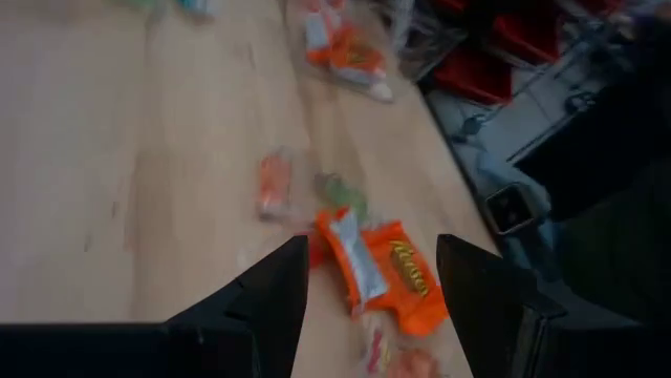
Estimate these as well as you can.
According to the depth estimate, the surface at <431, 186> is 0.366 m from the camera.
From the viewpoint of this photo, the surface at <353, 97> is 0.387 m away.
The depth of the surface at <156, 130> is 0.235 m.
